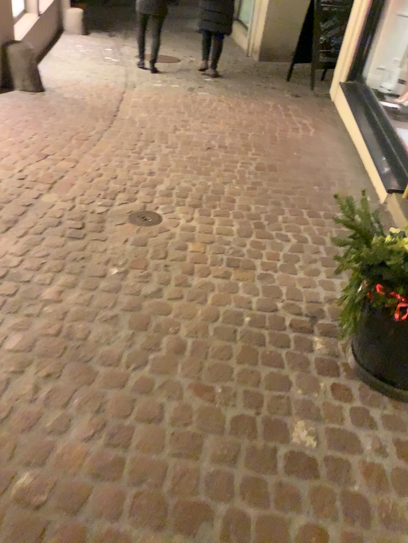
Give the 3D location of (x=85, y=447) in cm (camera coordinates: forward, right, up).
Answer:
(134, -35, -54)

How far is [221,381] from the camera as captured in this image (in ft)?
5.33

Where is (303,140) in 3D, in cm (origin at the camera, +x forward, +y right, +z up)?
(431, 97, 121)

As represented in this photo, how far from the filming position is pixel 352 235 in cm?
159

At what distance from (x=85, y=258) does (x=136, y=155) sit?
62.2 inches

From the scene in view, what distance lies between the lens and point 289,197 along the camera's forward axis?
312 centimetres

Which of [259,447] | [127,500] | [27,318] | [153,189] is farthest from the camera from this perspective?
[153,189]

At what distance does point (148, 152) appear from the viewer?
3625 millimetres

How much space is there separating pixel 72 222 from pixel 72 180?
1.97 ft

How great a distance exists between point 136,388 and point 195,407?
218 mm

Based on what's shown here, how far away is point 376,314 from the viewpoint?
154 cm

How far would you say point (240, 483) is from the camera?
4.25 feet

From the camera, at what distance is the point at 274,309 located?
2.03 m

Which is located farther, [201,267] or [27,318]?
[201,267]

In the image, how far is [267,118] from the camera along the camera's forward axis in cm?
484

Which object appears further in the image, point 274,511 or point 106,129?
point 106,129

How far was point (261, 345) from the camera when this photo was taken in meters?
1.82

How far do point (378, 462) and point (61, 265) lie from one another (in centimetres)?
156

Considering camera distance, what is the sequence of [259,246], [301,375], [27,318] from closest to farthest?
[301,375]
[27,318]
[259,246]

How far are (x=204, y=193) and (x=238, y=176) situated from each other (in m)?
0.44

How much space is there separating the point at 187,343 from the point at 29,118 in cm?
308

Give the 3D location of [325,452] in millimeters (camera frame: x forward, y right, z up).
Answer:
(1417, 385, -588)

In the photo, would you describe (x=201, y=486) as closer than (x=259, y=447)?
Yes
